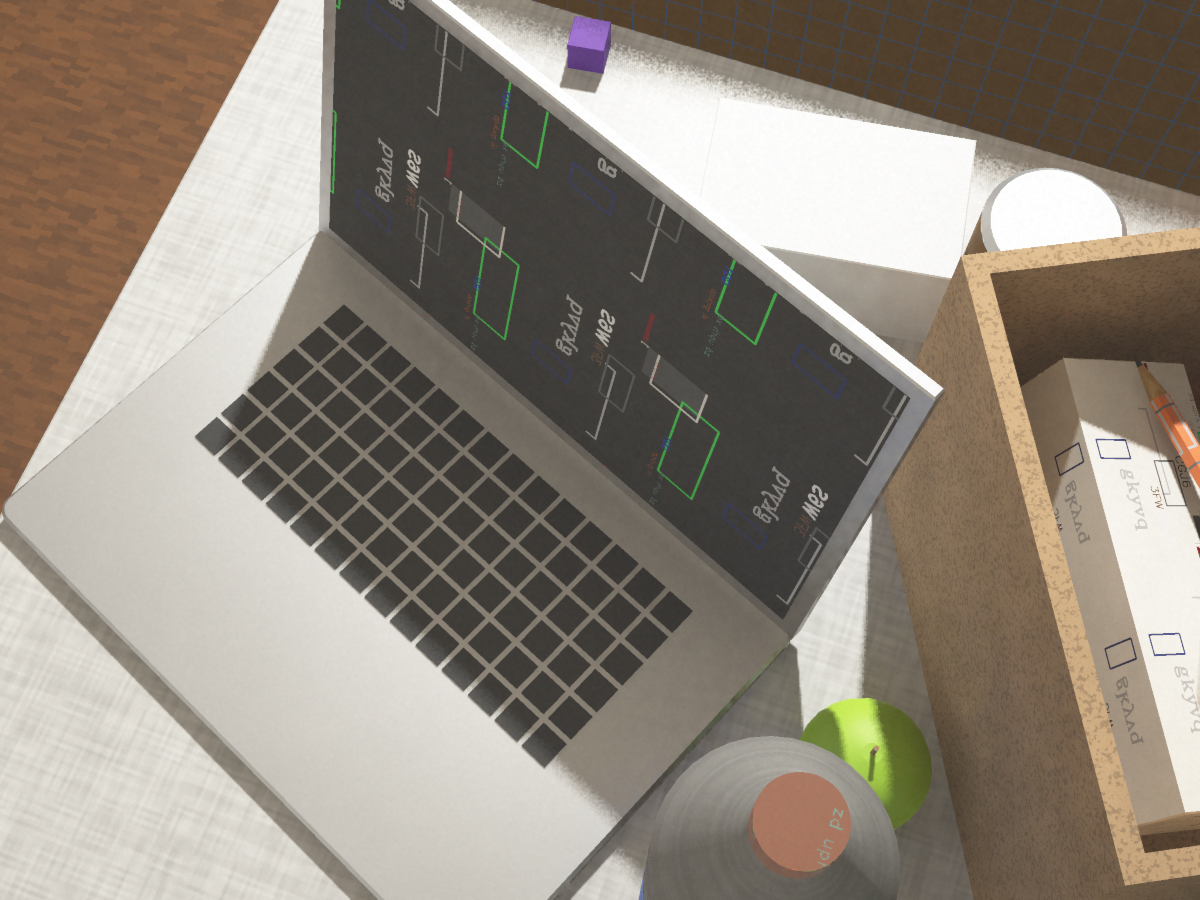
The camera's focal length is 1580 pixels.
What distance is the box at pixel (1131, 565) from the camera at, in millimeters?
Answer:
670 mm
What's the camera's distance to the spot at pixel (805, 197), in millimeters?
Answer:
844 mm
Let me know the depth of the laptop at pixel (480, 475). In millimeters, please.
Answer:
847 mm
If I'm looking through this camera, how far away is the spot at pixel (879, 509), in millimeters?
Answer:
854 mm
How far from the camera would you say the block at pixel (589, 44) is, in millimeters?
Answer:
946 mm
